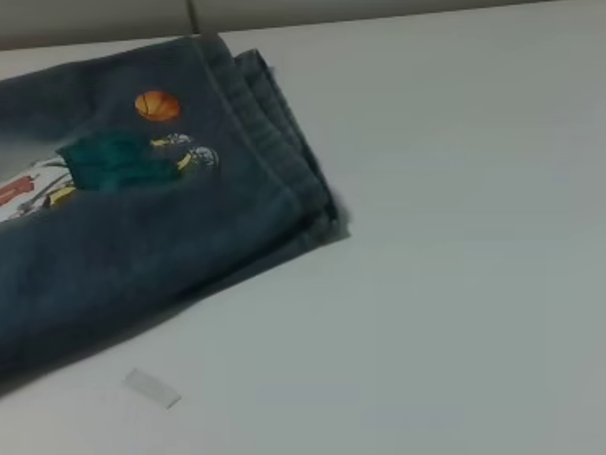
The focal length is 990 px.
Prompt: The spot at pixel <421, 98> closer than 0.8 m to the lens? (yes/no)
Response: yes

Prompt: How far off is the spot at pixel <352, 325> from whoever took this picture, in meters? Just the number.
Response: 0.497

Prompt: Compute the norm of the vector from the spot at pixel <421, 98> to the spot at pixel <478, 405>. Measure in meters. Just the number.
Response: 0.235

Prompt: Depth check: is the spot at pixel <478, 405> in front of the spot at pixel <223, 291> from the camera's point of view? (yes/no)
Response: yes

Prompt: The spot at pixel <297, 206> — depth, in meters? Just the number.
Response: 0.547

Prompt: Tell me the distance from the camera to the spot at pixel <580, 242>. Measure in meters. Just the number.
Response: 0.519

Prompt: What depth does the camera see the spot at pixel <584, 128> at, in meters? Just the number.
Response: 0.584

Prompt: Any idea how far the spot at pixel <223, 291> is from the spot at pixel <580, 242>, in meters? Just the number.
Response: 0.190

